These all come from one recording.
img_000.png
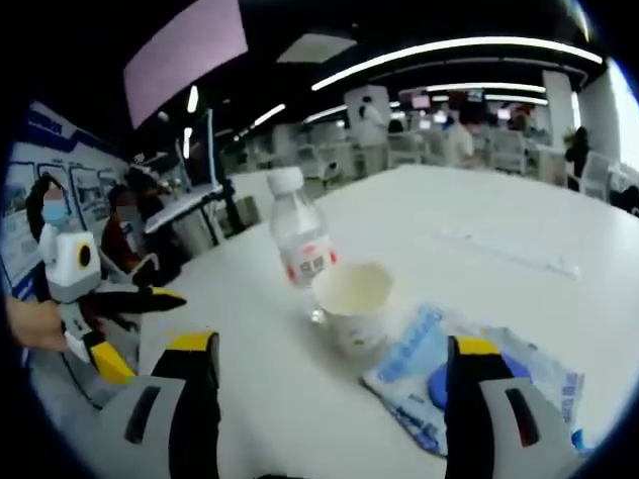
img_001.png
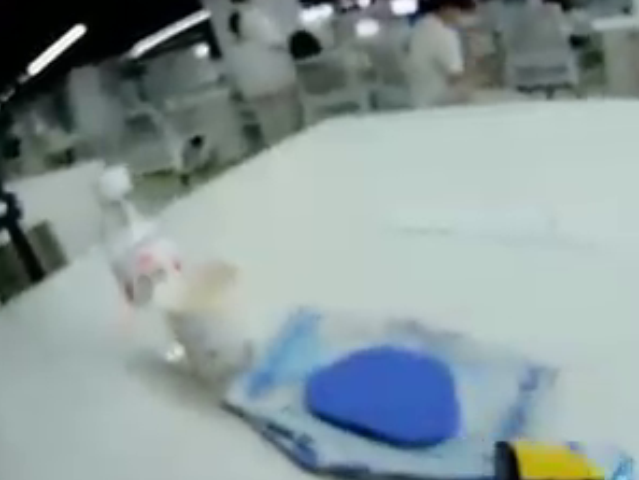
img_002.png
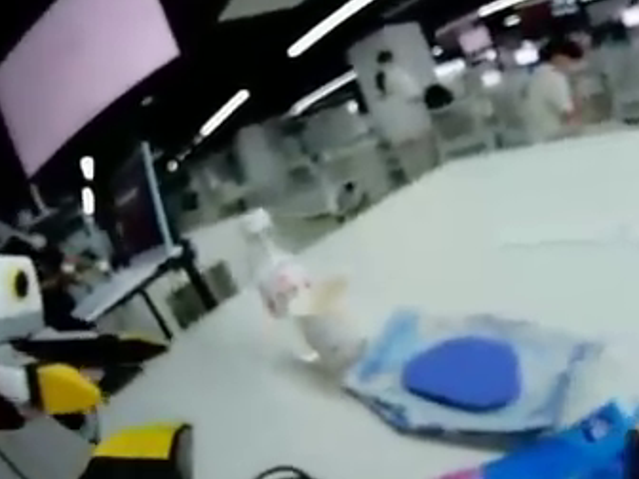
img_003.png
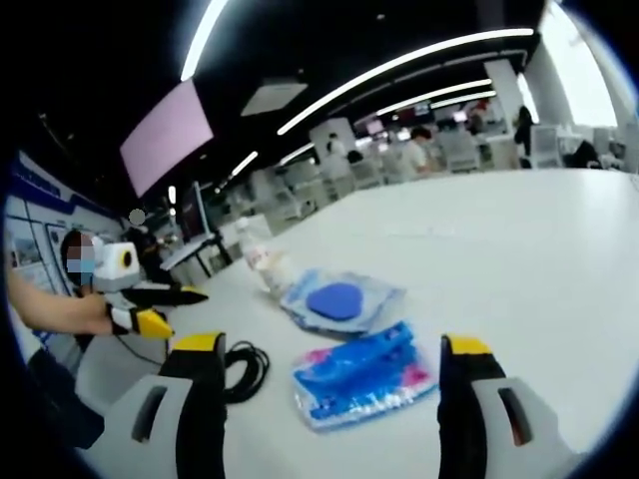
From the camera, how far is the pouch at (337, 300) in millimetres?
roughly 328 mm
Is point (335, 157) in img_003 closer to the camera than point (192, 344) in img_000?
nope
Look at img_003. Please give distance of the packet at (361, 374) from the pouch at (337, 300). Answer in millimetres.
roughly 154 mm
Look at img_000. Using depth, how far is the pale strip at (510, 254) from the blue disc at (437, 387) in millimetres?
roughly 261 mm
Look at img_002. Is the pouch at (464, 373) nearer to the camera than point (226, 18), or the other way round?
the pouch at (464, 373)
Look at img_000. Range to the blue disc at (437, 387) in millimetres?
roughly 125 mm
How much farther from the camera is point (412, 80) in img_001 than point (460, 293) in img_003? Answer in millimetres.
2109 mm
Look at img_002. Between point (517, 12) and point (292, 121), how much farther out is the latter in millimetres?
roughly 2365 mm
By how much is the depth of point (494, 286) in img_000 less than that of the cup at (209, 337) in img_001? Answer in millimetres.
114 mm
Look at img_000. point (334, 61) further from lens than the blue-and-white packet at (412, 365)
yep
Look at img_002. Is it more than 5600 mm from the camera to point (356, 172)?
nope
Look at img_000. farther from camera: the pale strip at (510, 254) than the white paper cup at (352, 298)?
yep
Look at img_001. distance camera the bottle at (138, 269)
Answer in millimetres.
roughly 350 mm
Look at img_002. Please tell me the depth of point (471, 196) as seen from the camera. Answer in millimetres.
roughly 787 mm
